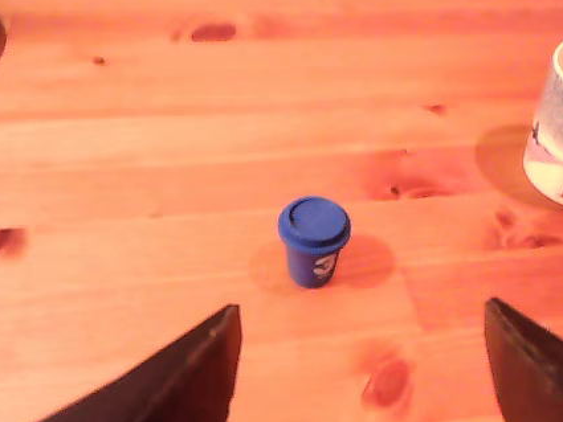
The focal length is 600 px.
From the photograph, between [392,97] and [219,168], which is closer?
[219,168]

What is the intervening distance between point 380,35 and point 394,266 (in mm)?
221

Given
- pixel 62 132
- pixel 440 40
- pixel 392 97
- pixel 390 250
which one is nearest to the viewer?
pixel 390 250

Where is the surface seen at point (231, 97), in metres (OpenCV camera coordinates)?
(-0.032, -0.072, 0.381)

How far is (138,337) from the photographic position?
26.2 centimetres

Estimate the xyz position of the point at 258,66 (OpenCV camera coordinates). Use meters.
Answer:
(-0.015, -0.098, 0.405)

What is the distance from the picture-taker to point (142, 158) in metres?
0.34

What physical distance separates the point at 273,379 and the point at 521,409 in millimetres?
156

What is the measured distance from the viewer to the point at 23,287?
0.28 meters

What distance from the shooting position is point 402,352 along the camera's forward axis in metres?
0.26

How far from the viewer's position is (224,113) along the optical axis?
37.0cm

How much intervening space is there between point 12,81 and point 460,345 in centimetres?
30.7

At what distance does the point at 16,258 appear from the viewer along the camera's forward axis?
29.0 centimetres

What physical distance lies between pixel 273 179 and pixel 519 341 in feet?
0.77

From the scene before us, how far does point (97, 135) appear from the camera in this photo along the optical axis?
352mm

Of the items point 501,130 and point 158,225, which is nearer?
point 158,225

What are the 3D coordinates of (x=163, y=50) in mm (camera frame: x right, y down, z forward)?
(-80, -110, 415)

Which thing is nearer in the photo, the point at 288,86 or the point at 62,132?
the point at 62,132

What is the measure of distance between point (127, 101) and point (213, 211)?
0.11 metres

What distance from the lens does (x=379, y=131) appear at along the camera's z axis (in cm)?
36.1

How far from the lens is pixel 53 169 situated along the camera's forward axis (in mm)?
331

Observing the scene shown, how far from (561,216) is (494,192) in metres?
0.04

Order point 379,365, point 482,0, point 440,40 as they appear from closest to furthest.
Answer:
point 379,365
point 440,40
point 482,0
